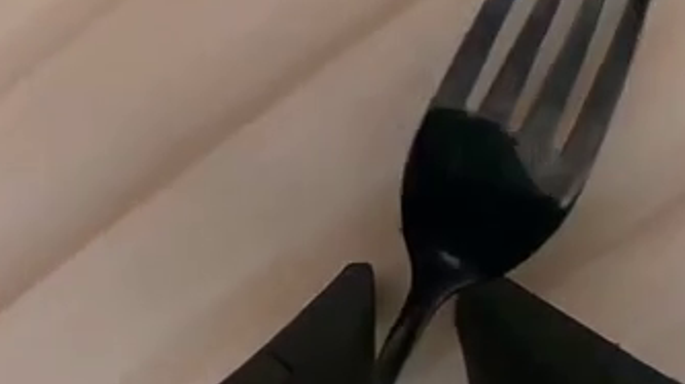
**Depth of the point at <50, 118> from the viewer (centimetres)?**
11.0 centimetres

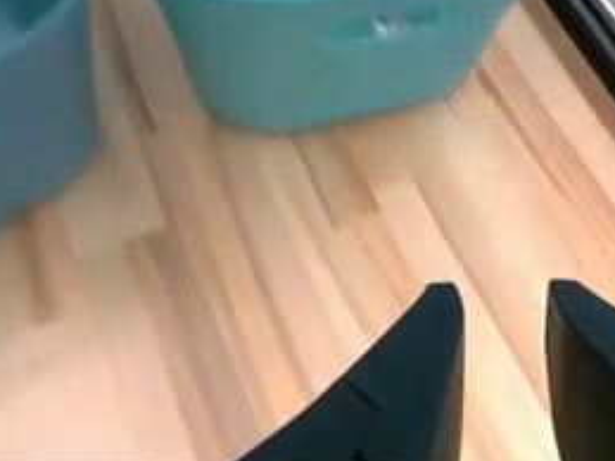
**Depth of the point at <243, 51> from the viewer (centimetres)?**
32.1 centimetres

